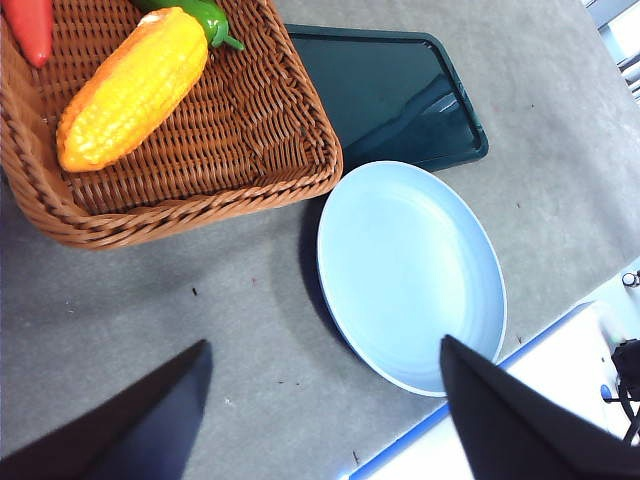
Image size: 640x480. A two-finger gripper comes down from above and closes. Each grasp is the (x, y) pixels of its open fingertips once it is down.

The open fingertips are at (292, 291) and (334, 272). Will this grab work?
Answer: Yes

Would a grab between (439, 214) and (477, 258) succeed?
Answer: No

